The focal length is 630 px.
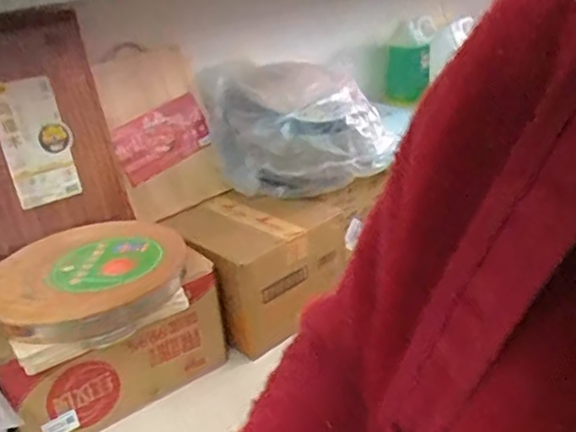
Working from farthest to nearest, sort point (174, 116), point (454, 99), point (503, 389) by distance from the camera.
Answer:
point (174, 116) → point (454, 99) → point (503, 389)

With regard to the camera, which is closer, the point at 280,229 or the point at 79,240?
the point at 79,240

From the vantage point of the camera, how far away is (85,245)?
4.052 feet

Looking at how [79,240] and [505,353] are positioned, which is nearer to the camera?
[505,353]

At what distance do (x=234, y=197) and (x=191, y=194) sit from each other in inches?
4.12

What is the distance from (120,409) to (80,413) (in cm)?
7.6

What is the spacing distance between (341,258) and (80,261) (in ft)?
1.922

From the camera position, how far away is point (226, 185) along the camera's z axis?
1555mm

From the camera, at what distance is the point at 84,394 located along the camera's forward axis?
1.182 m

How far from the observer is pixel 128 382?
1.237 metres

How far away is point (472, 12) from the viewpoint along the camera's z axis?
6.683 ft

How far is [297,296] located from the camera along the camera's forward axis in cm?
140.4

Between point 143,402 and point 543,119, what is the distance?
1206mm

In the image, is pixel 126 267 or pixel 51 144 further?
pixel 51 144

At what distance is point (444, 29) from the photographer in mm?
2028

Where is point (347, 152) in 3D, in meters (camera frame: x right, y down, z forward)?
(0.138, -0.147, 1.455)

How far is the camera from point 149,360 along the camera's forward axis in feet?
4.113

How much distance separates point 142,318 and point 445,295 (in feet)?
3.075

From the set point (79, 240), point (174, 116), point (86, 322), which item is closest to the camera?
point (86, 322)

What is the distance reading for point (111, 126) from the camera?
184.7 centimetres

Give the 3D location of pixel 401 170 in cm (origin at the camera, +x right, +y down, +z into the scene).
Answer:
(5.2, -2.1, 28.5)

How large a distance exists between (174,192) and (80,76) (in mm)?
347

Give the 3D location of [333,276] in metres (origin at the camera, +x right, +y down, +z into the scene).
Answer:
(0.105, 0.139, 1.455)
